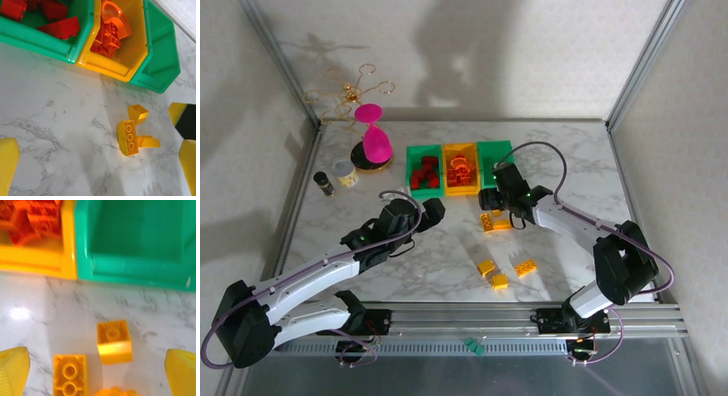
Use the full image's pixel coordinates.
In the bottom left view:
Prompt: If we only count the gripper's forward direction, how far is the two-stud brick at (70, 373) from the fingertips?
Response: 0.053 m forward.

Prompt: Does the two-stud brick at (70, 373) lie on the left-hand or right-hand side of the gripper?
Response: Left for the two-stud brick at (70, 373).

